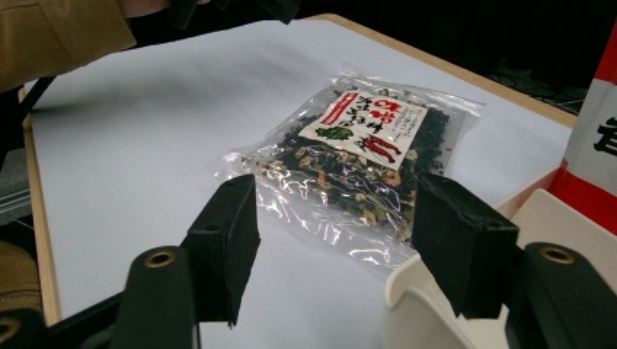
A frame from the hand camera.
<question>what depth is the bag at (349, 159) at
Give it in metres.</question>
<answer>Relative to the camera, the bag at (349, 159) sits at a depth of 0.282 m.</answer>
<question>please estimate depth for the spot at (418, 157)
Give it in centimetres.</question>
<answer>From where the picture was taken, the spot at (418, 157) is about 29.2 cm away.</answer>
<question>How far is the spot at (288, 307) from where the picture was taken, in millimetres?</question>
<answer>The range from the camera to the spot at (288, 307) is 213 mm.</answer>
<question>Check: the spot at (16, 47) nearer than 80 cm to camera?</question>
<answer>yes</answer>
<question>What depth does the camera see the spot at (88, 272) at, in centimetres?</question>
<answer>From the viewpoint of this photo, the spot at (88, 272) is 23.2 cm away.</answer>
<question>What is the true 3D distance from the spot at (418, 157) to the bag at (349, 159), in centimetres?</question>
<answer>The Euclidean distance from the spot at (418, 157) to the bag at (349, 159) measures 6.6 cm.</answer>
